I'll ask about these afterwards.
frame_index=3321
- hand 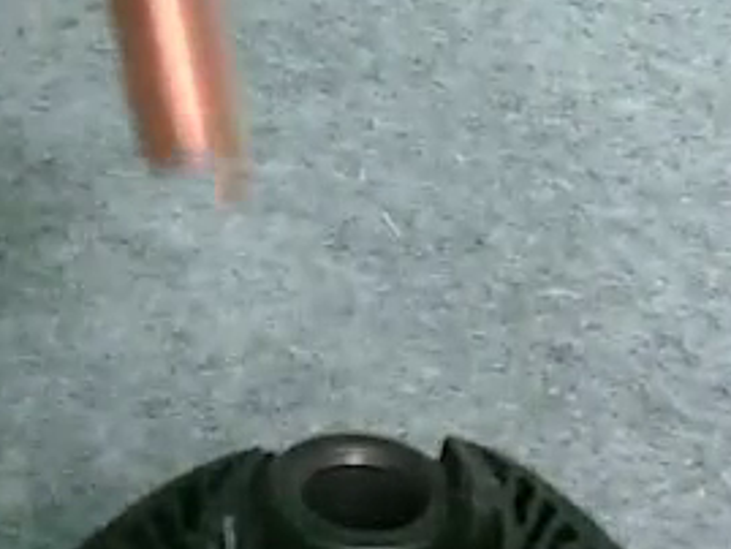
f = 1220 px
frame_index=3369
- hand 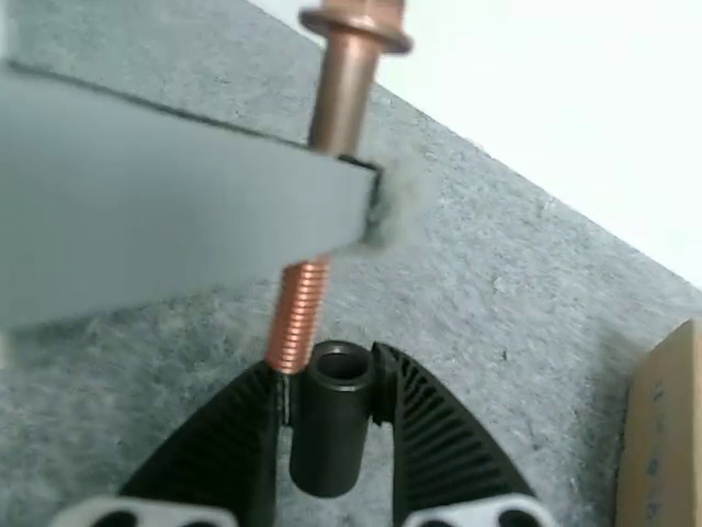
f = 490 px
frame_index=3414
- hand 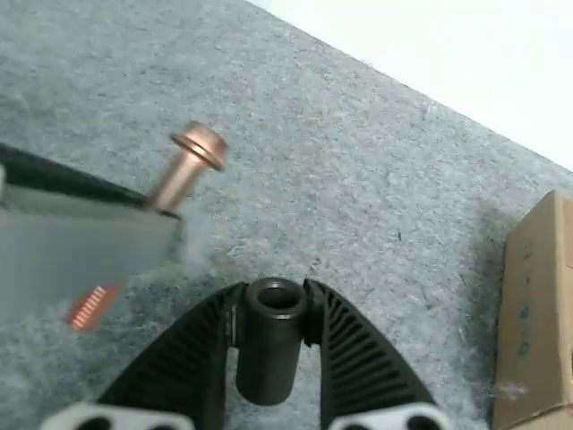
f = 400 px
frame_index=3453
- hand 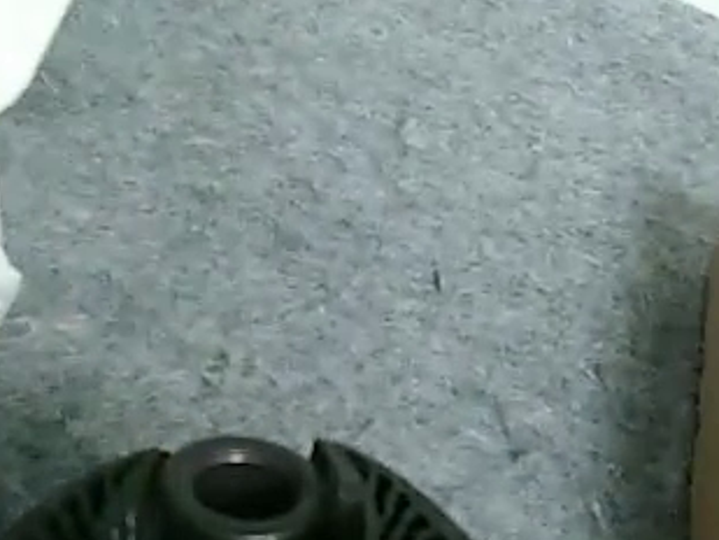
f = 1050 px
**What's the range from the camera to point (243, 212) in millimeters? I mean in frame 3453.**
272mm

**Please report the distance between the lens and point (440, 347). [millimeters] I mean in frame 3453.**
259mm

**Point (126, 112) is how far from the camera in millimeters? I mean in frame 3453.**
285mm

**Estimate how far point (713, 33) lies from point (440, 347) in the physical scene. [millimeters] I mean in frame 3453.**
220mm

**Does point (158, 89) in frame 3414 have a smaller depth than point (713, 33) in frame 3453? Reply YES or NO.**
YES

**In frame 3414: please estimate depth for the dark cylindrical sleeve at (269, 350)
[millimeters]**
114mm

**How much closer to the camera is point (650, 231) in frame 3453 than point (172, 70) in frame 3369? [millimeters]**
66mm

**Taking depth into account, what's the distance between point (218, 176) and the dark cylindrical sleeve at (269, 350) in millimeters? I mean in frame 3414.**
172mm

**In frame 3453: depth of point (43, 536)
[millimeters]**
105mm

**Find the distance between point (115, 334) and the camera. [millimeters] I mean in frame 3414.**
183mm

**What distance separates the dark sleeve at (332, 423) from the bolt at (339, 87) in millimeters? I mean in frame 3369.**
72mm

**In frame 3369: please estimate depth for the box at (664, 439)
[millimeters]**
225mm

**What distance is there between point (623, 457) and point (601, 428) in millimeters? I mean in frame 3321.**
9mm

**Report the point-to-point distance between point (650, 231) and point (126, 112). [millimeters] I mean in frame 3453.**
156mm

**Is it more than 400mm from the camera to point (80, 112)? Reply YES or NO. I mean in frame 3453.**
NO

